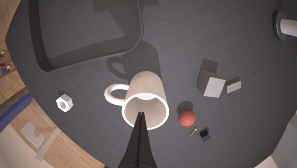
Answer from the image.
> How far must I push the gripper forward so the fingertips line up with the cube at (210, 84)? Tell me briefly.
The cube at (210, 84) is 5.8 cm ahead.
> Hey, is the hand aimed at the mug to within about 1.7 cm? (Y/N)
N
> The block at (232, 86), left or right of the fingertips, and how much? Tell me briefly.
Something like 20.7 cm to the right.
